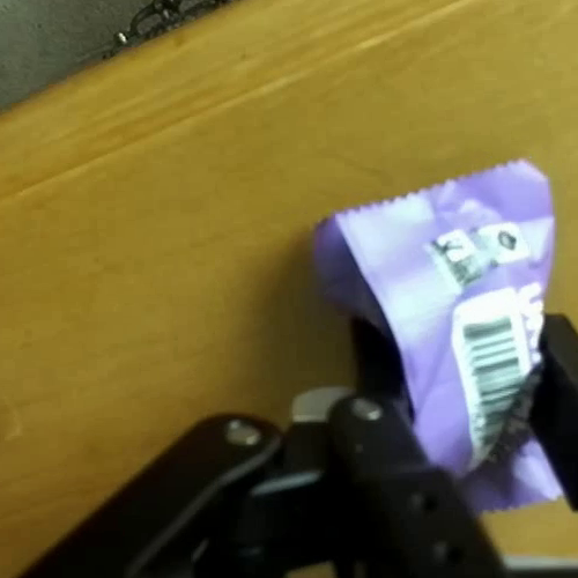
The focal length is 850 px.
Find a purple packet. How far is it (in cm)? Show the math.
Location: (432, 258)
Edges: (423, 189), (503, 508)
Size in the image = sqrt((503 - 423)**2 + (508 - 189)**2) = 329 px
Real size ~ 6.0 cm
Distance = focal length * real size / size in the image = 850 * 6.0 / 329 = 15.5 cm
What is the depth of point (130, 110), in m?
0.162
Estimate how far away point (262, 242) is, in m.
0.168
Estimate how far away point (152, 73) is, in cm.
16.1
